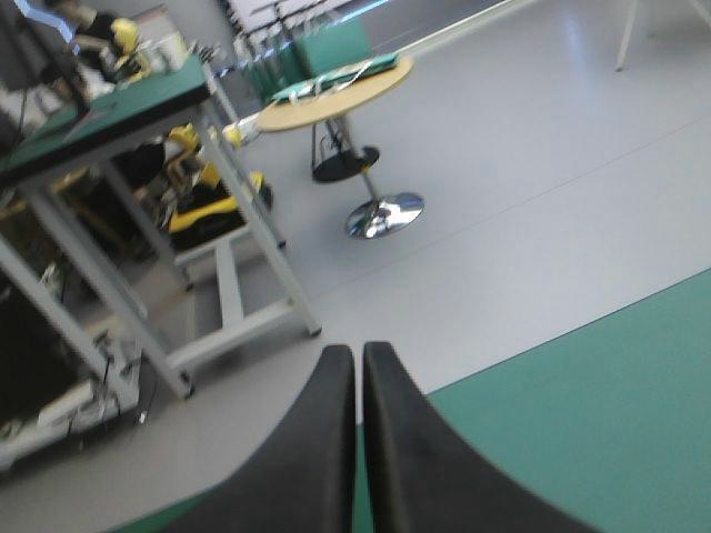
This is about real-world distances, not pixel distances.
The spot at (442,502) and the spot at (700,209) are 181.5 centimetres apart.
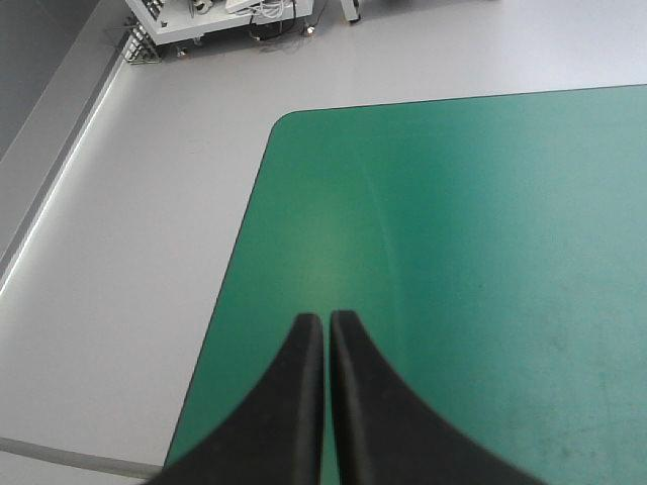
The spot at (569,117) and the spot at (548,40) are 31.8 centimetres apart.
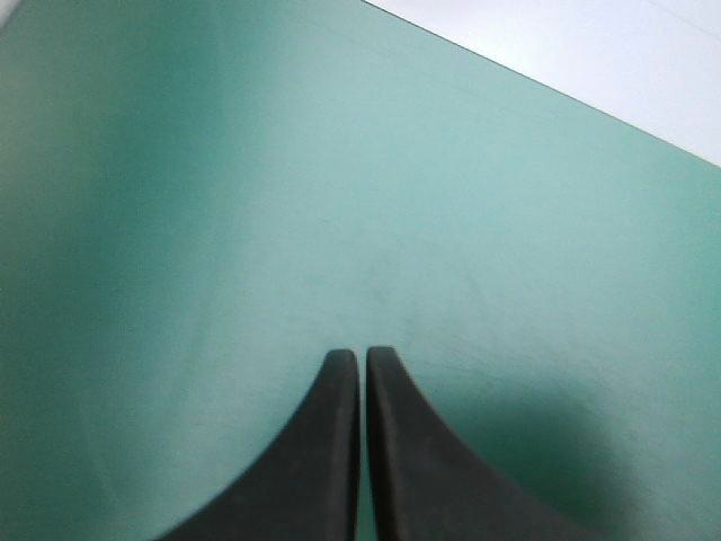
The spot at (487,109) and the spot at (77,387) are 42.4 centimetres apart.
